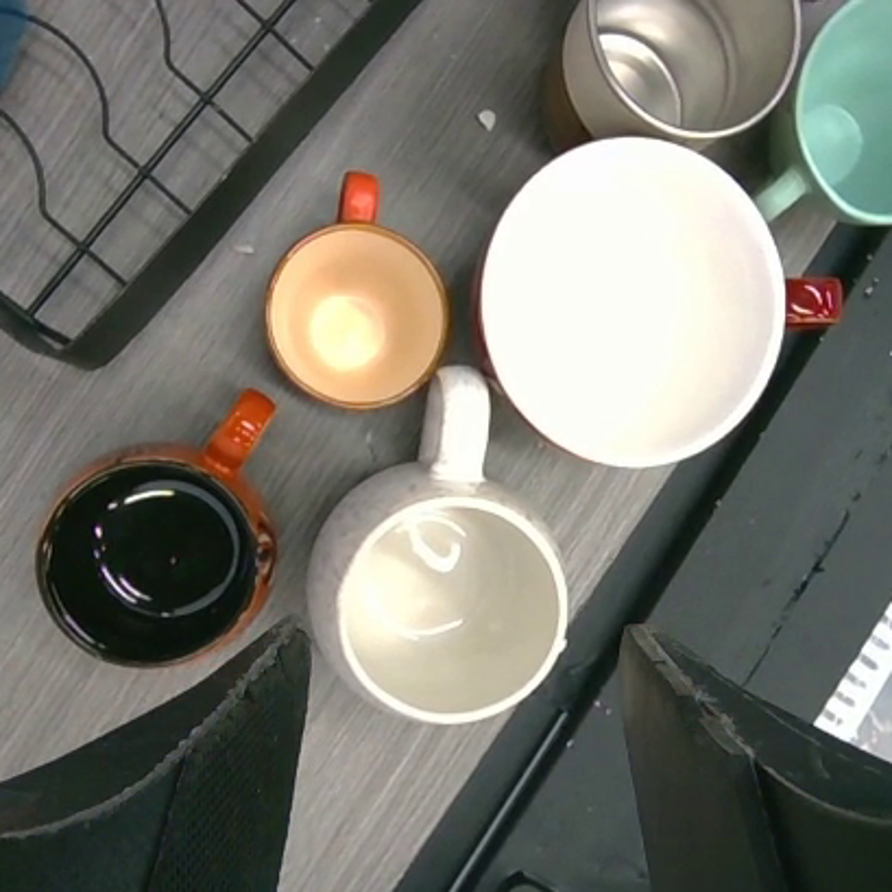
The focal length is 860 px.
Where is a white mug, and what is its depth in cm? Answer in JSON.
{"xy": [437, 579], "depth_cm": 36.5}
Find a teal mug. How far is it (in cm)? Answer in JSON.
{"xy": [888, 129], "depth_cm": 37.5}
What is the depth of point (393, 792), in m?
0.376
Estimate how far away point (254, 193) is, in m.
0.310
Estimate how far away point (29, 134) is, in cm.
31.8
